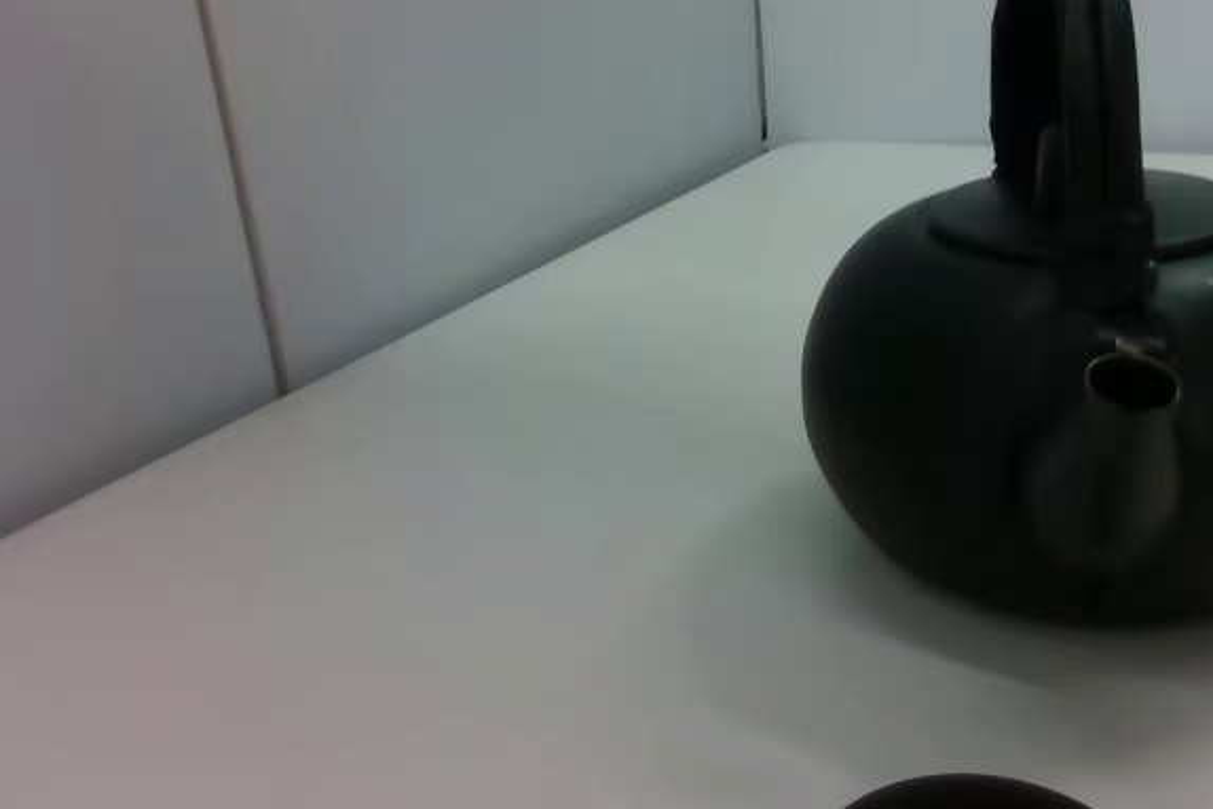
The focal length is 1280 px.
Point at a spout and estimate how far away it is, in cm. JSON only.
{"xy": [1102, 486], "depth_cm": 24.1}
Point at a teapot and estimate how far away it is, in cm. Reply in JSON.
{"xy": [1125, 434], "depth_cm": 22.7}
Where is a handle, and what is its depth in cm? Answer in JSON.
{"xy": [1064, 36], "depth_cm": 25.6}
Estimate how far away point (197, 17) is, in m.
0.43
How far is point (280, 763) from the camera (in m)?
0.28
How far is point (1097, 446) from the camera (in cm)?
23.4
